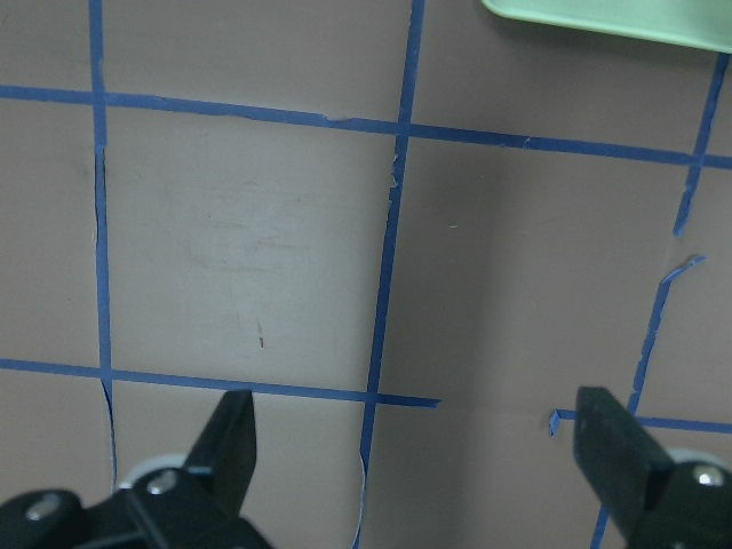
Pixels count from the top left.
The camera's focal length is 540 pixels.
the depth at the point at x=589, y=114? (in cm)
About 42.1 centimetres.

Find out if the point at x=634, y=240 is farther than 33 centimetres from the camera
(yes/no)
yes

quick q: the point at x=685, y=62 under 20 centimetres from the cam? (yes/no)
no

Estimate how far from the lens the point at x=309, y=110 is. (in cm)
The camera is 41.8 centimetres from the point at x=309, y=110.

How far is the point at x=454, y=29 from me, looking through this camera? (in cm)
Estimated at 40.4 centimetres.

